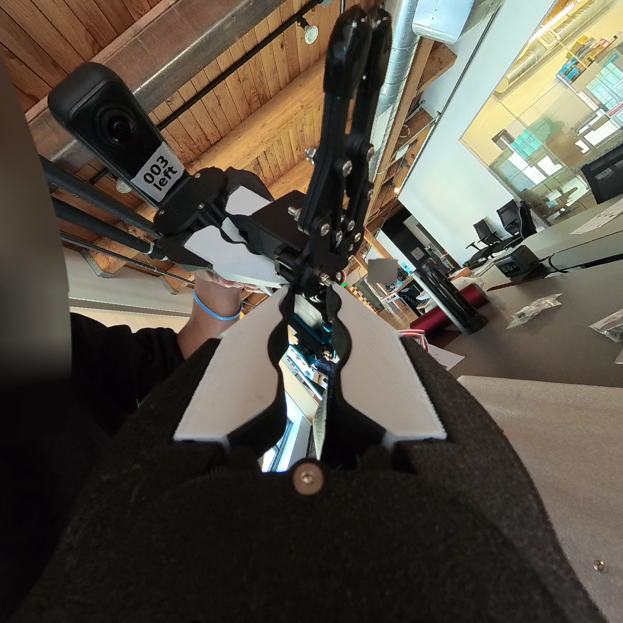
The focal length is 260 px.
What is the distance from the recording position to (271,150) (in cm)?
321.9

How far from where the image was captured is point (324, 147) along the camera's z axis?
0.087 meters

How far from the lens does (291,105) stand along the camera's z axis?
2.618m

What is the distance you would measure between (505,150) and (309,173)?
3.215m

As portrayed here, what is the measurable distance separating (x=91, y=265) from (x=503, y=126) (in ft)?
19.102

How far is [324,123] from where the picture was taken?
83 mm

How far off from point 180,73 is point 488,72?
4274 millimetres

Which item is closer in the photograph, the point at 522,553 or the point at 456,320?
the point at 522,553

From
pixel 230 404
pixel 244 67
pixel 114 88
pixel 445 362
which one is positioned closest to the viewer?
pixel 230 404

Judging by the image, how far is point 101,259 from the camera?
262.2 cm

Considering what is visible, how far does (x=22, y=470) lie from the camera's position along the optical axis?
0.622ft

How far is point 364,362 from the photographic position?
8.3 cm

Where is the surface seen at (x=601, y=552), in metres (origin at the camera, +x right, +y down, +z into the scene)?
(0.167, 0.139, 0.151)

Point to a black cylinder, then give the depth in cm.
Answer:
(448, 296), 56.2 cm

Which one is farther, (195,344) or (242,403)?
(195,344)

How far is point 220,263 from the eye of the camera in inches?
6.76

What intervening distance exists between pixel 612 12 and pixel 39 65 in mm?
4873

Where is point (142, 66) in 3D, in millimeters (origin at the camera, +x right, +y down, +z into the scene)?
(-999, -1448, 1546)
